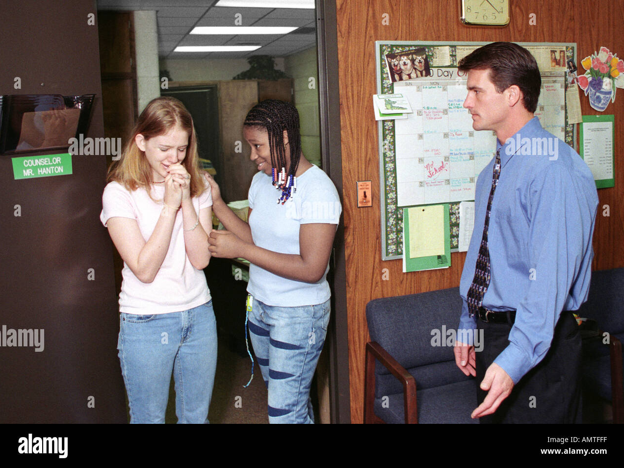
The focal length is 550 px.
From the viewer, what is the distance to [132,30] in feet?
8.03

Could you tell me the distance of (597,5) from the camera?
2854 millimetres

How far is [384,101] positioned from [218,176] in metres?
0.84

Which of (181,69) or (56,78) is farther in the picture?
(181,69)

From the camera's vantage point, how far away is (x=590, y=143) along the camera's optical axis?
2907mm

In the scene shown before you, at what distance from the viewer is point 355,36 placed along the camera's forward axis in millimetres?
2457

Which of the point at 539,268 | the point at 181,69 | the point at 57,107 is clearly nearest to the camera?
the point at 539,268

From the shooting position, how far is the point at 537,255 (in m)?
1.55

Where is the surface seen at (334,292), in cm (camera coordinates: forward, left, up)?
(254, -11, -27)

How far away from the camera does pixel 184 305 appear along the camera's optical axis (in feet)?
6.20

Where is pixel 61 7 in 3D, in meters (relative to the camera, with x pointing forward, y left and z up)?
(1.99, 0.91, 0.83)

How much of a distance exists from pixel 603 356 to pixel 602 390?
0.32 m

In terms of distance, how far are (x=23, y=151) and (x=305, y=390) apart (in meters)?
1.33

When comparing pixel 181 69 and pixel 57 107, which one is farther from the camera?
pixel 181 69

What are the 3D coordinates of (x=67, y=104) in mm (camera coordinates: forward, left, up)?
(1990, 890, 473)

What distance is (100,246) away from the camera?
7.04 ft

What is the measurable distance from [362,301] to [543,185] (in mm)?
1210

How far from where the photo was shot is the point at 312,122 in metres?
2.53

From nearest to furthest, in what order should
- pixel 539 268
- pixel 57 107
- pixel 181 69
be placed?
pixel 539 268
pixel 57 107
pixel 181 69

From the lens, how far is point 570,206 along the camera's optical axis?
5.09 feet

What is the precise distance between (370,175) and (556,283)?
1160 millimetres

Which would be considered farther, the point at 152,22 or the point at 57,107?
the point at 152,22
